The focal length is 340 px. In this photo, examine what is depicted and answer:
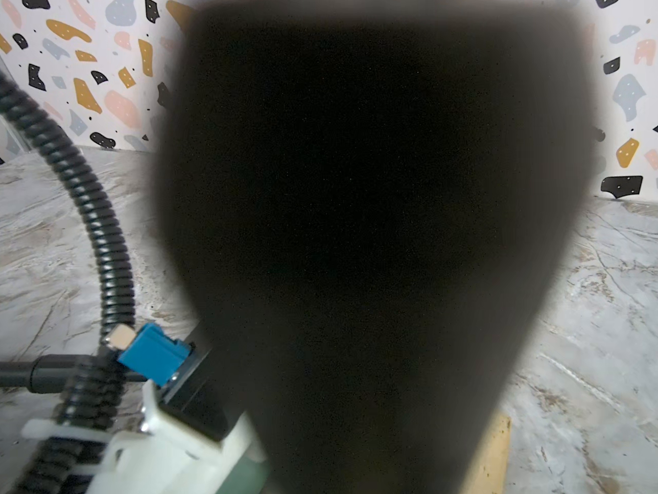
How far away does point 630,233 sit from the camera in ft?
1.283

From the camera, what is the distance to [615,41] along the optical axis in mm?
385

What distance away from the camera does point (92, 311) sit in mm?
377

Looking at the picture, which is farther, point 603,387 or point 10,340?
point 10,340

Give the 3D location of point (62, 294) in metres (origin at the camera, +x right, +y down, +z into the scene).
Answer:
(-0.270, 0.046, 0.400)

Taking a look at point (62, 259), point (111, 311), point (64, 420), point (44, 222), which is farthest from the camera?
point (44, 222)

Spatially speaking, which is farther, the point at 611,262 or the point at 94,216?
the point at 611,262

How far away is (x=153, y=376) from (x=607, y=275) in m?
0.430

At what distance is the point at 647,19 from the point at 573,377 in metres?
0.410

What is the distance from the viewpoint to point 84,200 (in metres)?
0.135

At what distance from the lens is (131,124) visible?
0.674 m

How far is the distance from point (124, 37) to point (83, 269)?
0.359 meters

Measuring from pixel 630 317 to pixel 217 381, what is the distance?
1.249 ft

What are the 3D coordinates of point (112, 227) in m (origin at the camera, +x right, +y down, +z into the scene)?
(-0.077, -0.006, 0.139)

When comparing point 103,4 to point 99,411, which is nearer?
point 99,411

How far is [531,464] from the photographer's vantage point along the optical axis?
221 millimetres

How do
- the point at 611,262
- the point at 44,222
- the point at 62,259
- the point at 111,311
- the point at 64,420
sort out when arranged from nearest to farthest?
the point at 64,420
the point at 111,311
the point at 611,262
the point at 62,259
the point at 44,222

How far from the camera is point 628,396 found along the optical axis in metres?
0.246

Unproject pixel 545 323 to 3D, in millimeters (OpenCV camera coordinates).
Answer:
(213, 70, 306)

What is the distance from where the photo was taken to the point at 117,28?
1.895 feet

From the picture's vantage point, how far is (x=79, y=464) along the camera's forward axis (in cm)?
11.3

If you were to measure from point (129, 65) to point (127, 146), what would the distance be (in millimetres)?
145

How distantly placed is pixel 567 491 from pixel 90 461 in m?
0.266
